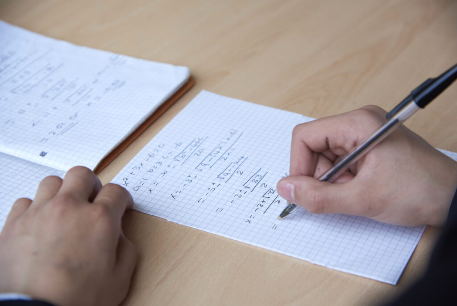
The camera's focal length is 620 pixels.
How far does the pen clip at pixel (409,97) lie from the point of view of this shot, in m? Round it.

The depth is 0.39 metres.

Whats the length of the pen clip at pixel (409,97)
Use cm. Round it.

Estimated 4 centimetres.

